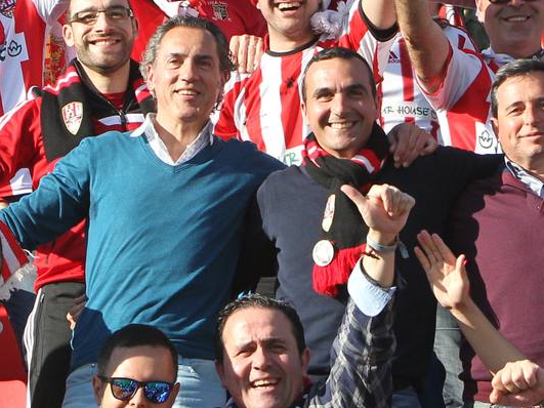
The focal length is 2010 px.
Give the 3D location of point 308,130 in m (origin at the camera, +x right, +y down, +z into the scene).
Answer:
(0.14, -0.28, 7.57)

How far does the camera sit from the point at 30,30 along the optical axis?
920 cm

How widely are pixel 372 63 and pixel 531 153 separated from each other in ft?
3.96

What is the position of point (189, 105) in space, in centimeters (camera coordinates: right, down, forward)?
(-30, -35, 715)

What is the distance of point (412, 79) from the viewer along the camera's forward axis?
7.93 m

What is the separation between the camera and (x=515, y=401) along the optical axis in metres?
5.82

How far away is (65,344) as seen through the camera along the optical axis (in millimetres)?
7365

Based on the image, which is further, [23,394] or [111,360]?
[23,394]

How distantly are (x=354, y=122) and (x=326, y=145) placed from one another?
0.14 metres

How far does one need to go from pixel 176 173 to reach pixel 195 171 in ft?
0.22

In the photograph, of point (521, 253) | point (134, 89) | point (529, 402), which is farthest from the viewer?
point (134, 89)

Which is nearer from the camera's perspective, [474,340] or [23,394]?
[474,340]

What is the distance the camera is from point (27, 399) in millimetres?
7788

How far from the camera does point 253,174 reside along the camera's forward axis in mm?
7130

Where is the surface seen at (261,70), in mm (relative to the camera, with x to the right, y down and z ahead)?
(-41, -535, 8020)

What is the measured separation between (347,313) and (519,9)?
2.08m

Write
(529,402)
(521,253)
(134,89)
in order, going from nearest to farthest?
(529,402), (521,253), (134,89)

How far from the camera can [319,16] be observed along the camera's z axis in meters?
7.98

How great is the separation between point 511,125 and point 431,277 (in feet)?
2.83

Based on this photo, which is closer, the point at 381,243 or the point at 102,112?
the point at 381,243

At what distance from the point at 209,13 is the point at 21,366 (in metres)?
1.92

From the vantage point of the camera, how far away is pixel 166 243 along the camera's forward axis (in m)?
6.97

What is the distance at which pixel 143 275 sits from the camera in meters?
6.93
